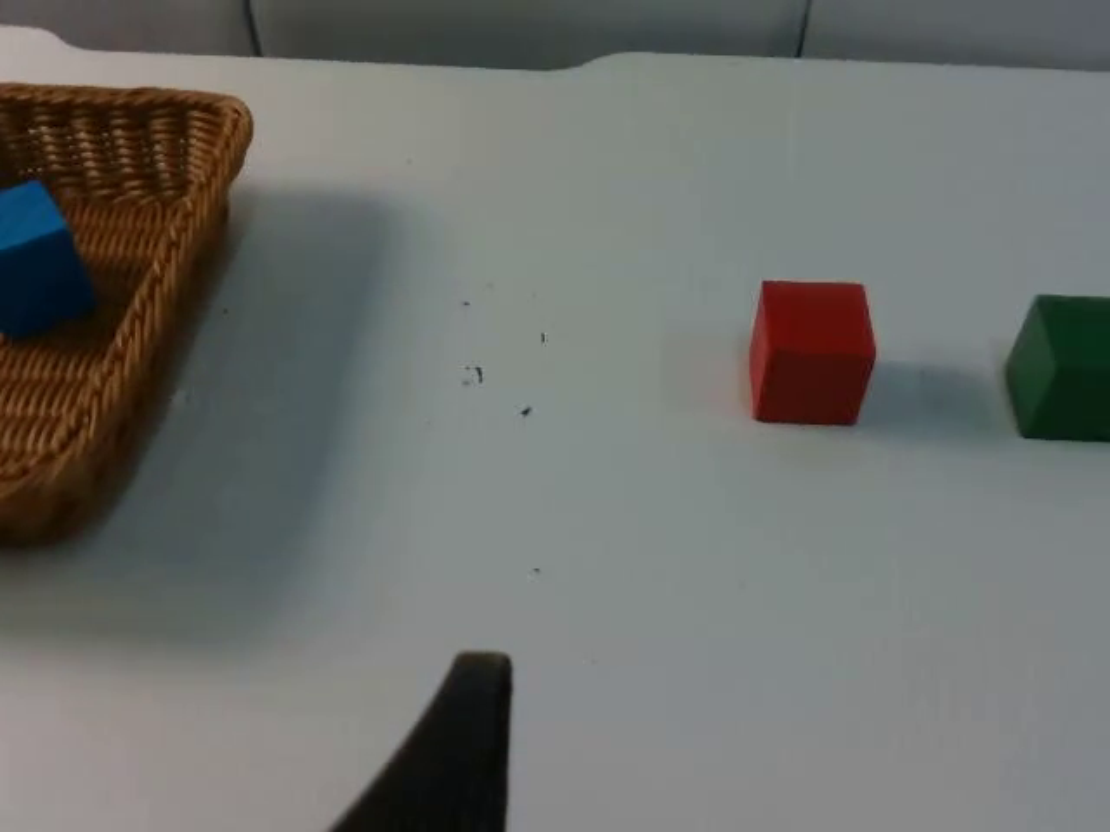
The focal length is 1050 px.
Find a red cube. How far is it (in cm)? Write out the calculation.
Location: (812, 354)
Opposite edges: (810, 423), (814, 282)
Apparent size = √((814 - 810)² + (423 - 282)²) = 141 px
True size ≈ 6.8 cm
Distance = focal length · true size / apparent size = 1050 · 6.8 / 141 = 50.6 cm
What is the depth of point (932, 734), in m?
0.416
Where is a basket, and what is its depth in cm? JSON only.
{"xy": [165, 304], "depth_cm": 50.3}
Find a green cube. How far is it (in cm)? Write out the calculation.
Location: (1062, 364)
Opposite edges: (1057, 295), (1057, 439)
Apparent size = 439 - 295 = 144 px
True size ≈ 6.8 cm
Distance = focal length · true size / apparent size = 1050 · 6.8 / 144 = 49.6 cm
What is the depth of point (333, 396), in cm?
54.5
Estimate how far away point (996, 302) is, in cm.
58.6
